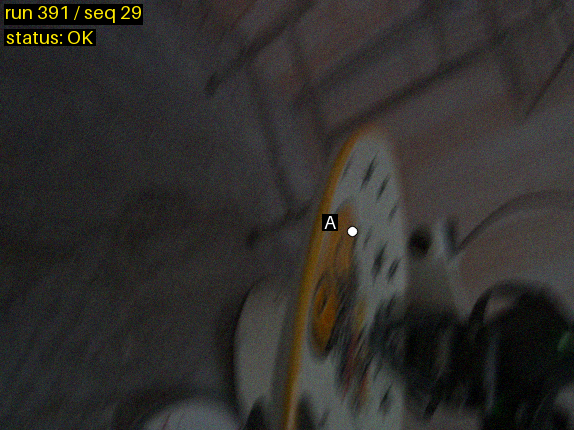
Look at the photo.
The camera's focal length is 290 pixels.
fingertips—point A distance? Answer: around 3.2 inches
